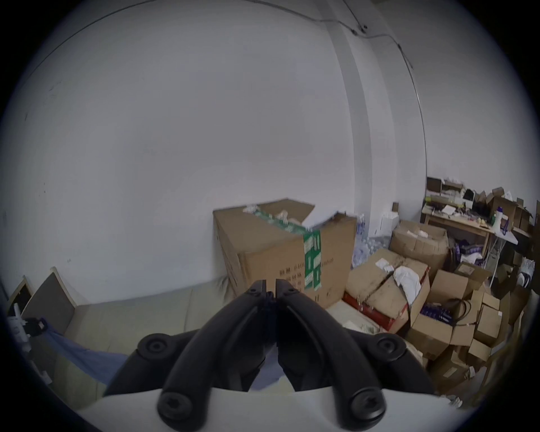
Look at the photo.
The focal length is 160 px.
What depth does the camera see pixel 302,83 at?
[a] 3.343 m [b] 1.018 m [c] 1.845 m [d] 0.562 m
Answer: b
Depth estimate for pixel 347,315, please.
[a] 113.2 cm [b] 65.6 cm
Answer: b
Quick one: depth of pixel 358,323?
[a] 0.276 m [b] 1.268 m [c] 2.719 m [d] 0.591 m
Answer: d
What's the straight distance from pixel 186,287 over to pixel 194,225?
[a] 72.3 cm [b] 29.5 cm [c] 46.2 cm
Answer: c
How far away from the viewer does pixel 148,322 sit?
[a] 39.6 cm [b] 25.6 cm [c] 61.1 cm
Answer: c
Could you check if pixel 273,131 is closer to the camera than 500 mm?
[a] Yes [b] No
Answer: b
